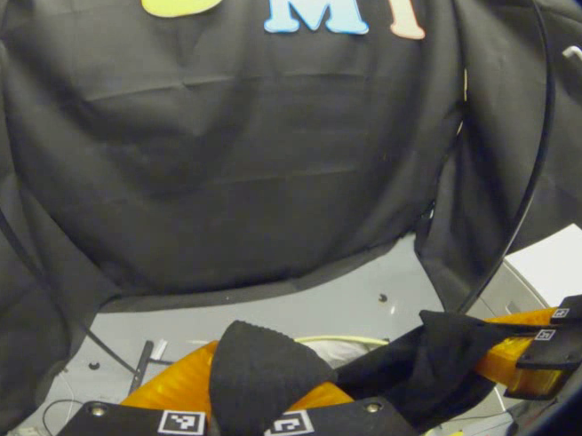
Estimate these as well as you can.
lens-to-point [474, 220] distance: 101cm
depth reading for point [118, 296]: 103cm
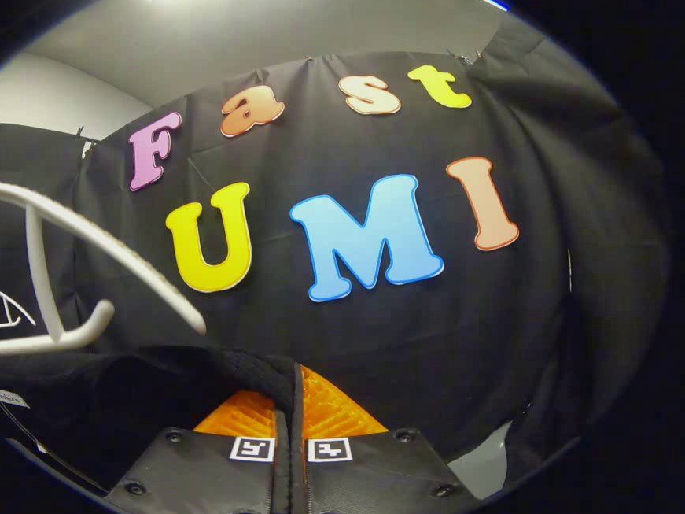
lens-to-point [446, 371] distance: 57cm
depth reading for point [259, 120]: 66cm
